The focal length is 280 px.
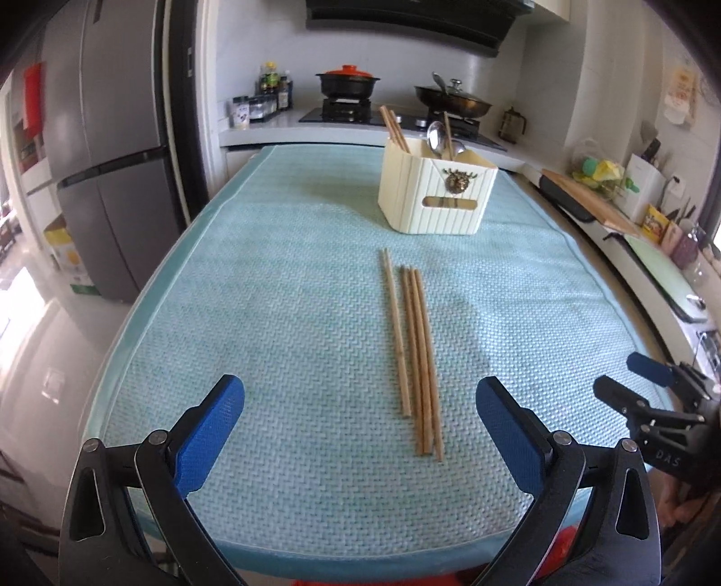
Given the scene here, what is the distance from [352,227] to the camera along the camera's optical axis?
1.357 ft

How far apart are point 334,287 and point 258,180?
36.9cm

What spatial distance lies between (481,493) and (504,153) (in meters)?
0.979

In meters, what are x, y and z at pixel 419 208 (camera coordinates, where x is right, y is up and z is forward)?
(0.088, 0.129, 0.382)

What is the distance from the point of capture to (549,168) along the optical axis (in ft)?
2.579

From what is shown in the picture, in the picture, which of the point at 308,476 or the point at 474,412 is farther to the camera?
the point at 474,412

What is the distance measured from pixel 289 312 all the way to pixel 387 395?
0.435 feet

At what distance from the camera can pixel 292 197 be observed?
479 mm

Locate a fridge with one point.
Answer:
[108, 171]

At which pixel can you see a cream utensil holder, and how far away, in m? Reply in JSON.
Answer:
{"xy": [434, 194], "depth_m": 0.368}

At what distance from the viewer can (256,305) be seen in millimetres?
288

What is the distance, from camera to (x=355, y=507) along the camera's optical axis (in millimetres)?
157

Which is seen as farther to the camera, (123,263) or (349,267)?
(123,263)

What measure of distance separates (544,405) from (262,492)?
10.57 inches

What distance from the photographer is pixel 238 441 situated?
0.184 meters

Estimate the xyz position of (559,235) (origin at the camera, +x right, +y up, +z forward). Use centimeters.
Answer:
(44.3, 13.9, 48.5)

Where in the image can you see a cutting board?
(590, 203)

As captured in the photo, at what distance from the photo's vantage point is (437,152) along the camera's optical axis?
0.419 m

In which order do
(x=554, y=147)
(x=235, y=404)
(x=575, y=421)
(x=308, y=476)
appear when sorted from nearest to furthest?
(x=235, y=404) → (x=308, y=476) → (x=575, y=421) → (x=554, y=147)

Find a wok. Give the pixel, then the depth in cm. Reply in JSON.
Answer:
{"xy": [452, 102], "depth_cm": 78.0}

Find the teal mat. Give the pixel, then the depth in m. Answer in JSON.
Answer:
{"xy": [279, 316], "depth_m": 0.281}

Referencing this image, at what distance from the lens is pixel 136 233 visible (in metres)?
0.855

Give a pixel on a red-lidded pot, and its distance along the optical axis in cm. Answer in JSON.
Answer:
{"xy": [347, 84], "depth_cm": 79.0}
